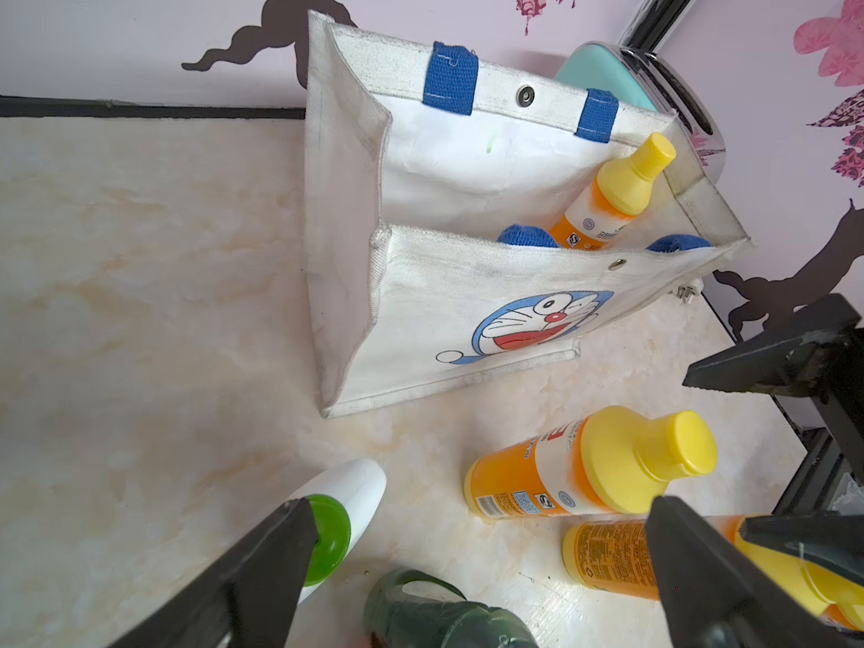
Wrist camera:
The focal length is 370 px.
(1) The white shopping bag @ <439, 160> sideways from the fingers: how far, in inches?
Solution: Left by 1.2 inches
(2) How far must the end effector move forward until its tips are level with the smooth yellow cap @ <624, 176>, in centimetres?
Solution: 27.6 centimetres
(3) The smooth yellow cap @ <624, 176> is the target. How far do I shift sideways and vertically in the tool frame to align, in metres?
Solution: Right by 0.130 metres, then up by 0.044 metres
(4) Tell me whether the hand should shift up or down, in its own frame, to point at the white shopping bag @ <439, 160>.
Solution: Up
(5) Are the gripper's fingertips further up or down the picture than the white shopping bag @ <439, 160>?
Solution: Down
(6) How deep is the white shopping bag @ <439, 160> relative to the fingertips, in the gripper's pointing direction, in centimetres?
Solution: 24.7 centimetres
